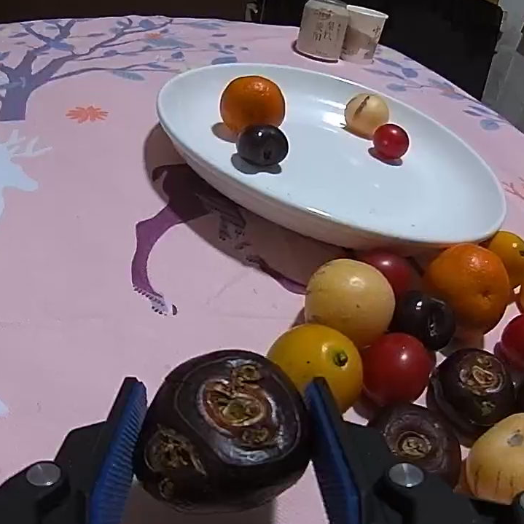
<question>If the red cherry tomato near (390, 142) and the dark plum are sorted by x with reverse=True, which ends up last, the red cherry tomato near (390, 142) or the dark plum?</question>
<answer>the dark plum</answer>
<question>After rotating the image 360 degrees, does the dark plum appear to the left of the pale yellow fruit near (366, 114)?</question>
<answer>yes</answer>
